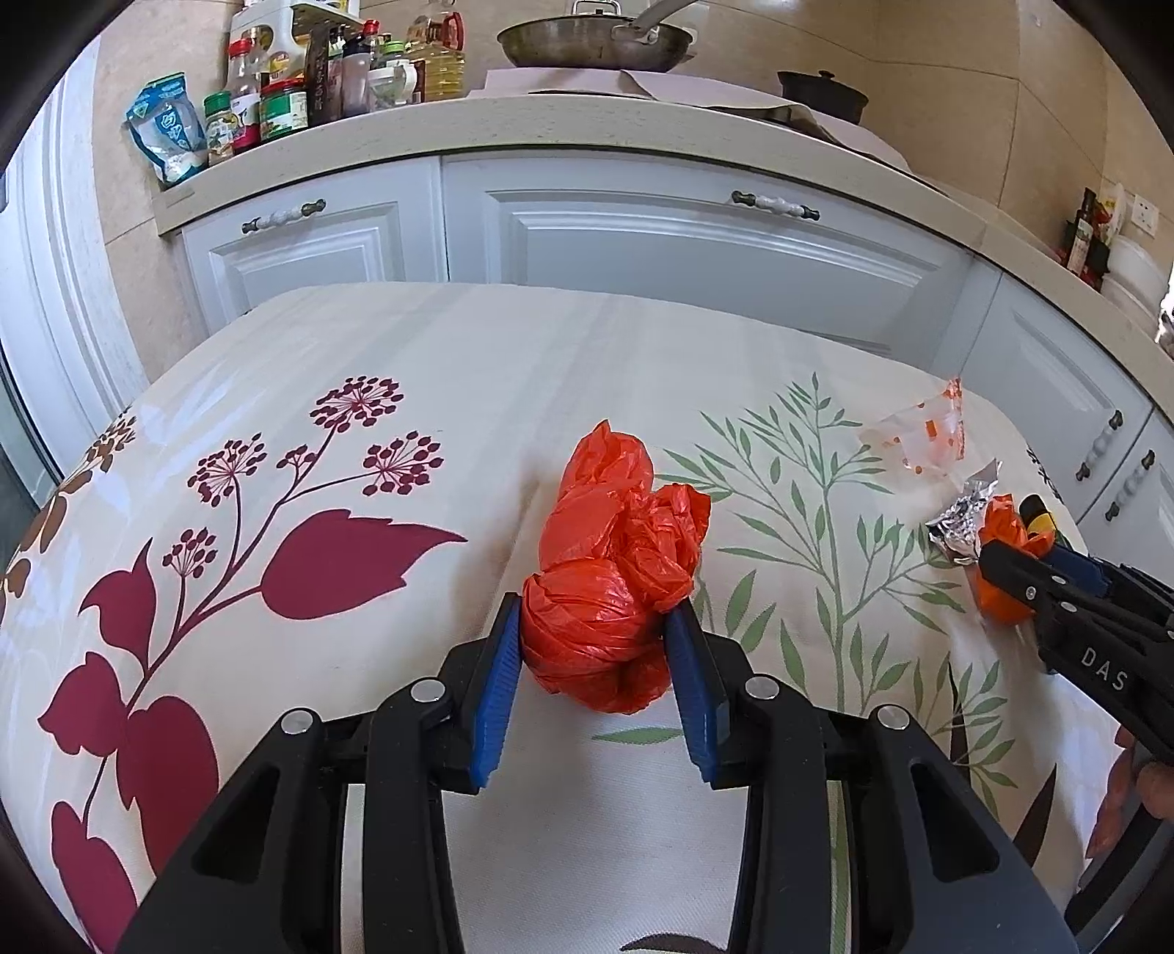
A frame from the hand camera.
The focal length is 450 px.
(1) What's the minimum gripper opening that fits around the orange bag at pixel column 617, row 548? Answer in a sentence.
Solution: Measured across, the orange bag at pixel column 617, row 548 comes to 4.2 cm.
